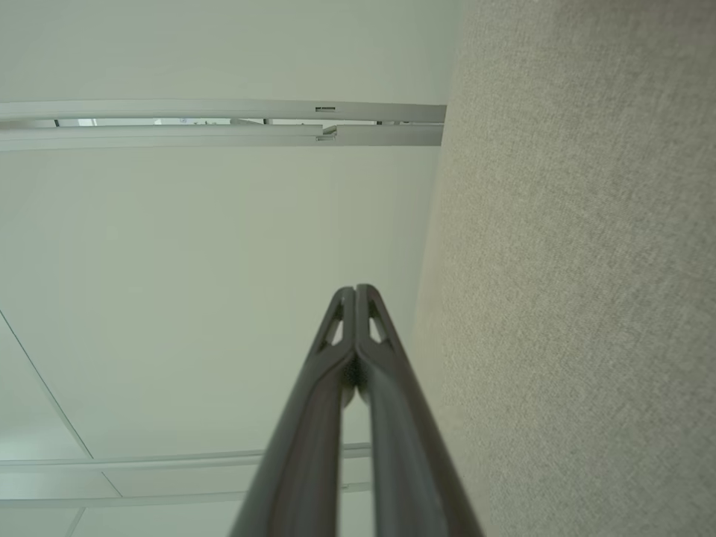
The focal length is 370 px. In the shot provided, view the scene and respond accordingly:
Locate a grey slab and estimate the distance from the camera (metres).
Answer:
(627,297), 0.158 metres

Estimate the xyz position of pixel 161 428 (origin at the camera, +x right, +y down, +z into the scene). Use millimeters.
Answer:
(-555, 453, 1008)

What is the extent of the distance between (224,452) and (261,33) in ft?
3.626

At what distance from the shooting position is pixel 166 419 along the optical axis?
3.253 feet

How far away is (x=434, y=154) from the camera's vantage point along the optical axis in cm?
71.4

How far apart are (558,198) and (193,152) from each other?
2.067 ft

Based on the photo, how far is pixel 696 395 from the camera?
5.21 inches

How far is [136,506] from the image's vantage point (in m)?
1.148

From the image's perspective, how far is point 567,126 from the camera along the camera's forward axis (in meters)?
0.190

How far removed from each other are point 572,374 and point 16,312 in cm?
103.5

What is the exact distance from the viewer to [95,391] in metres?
0.905

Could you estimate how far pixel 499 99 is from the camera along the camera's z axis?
0.259 m

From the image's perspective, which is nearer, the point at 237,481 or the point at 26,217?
the point at 26,217

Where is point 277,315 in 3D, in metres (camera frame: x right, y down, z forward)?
(-0.191, 0.111, 0.868)

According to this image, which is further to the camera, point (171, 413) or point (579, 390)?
point (171, 413)

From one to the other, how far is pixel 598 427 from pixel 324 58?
638 millimetres

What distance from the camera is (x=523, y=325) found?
233mm

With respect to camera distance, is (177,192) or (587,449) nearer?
(587,449)
